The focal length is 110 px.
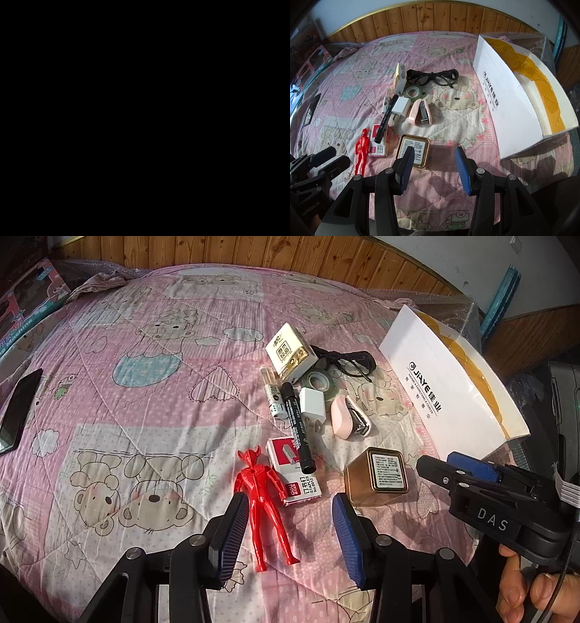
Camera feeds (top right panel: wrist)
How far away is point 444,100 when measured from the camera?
260 mm

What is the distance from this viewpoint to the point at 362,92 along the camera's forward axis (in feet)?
0.963

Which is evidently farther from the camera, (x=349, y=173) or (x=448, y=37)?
(x=448, y=37)

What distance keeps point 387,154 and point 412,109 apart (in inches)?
4.08

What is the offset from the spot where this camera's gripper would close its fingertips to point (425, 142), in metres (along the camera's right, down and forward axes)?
(-0.013, -0.003, 0.035)

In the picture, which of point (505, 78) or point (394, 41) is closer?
point (505, 78)

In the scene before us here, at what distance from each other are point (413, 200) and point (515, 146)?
0.196 metres

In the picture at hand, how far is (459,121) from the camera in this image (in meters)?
0.232

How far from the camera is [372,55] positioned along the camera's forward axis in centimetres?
42.5

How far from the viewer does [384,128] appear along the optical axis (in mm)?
205

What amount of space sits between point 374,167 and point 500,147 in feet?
0.835

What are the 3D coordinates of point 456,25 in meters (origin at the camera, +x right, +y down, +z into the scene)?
(0.133, -0.539, 0.454)

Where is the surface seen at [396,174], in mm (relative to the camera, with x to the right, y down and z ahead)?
(-28, 41, 74)

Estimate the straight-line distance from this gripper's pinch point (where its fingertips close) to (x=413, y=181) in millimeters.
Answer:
93

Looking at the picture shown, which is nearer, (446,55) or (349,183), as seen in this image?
(349,183)

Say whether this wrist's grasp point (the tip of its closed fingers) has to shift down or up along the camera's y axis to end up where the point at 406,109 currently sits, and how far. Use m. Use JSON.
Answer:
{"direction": "up", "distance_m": 0.060}

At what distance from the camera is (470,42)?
0.445 metres

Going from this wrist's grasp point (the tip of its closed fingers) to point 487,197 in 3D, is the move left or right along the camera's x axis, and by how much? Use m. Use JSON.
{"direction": "right", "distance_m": 0.031}

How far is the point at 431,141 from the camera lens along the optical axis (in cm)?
21.3

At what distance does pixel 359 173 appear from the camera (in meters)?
0.175

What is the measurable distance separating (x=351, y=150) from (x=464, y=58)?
45.7 centimetres

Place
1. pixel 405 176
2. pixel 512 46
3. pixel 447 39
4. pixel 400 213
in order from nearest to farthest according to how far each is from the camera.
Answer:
pixel 405 176 < pixel 400 213 < pixel 512 46 < pixel 447 39

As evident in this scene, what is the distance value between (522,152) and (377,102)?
0.337m

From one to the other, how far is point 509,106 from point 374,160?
0.271 metres

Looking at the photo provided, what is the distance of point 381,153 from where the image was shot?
189 mm

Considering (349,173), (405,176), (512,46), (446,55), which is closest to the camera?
(405,176)

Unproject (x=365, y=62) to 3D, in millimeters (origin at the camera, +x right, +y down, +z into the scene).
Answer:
(-314, -271, 397)
